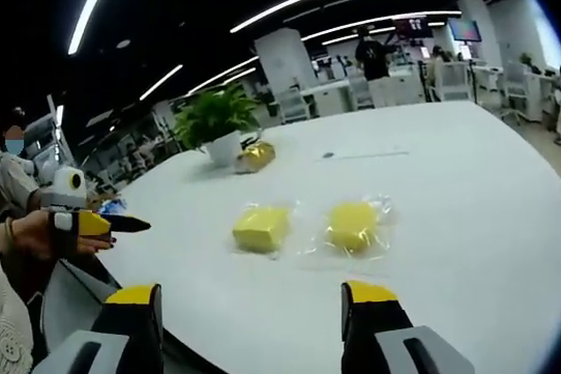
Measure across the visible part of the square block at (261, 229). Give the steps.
Actual size ≈ 9.9 cm
Opposite edges: (233, 229), (288, 229)
Apparent size = 288 - 233 = 55 px
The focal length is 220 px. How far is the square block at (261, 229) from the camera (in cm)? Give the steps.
Depth = focal length × actual size / apparent size = 220 × 9.9 / 55 = 39.6 cm
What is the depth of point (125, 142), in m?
5.110
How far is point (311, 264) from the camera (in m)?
0.303
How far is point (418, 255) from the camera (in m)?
0.223
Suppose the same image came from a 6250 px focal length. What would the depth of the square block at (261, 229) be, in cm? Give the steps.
Depth = focal length × actual size / apparent size = 6250 × 9.9 / 55 = 1125.0 cm
